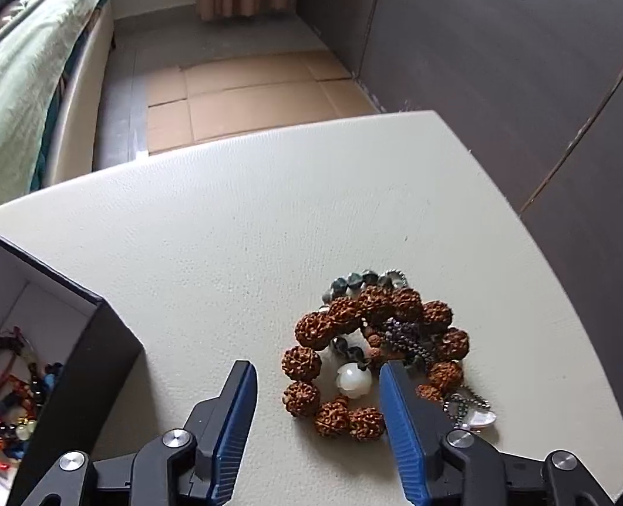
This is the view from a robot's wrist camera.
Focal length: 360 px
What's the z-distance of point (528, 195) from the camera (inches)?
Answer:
around 23.8 in
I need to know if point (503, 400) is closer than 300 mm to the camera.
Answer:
yes
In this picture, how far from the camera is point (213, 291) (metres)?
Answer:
around 0.201 m
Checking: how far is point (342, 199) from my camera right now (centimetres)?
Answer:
around 24.6 cm
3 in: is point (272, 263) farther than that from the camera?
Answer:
yes
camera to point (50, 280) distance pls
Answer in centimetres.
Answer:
around 14.8 cm
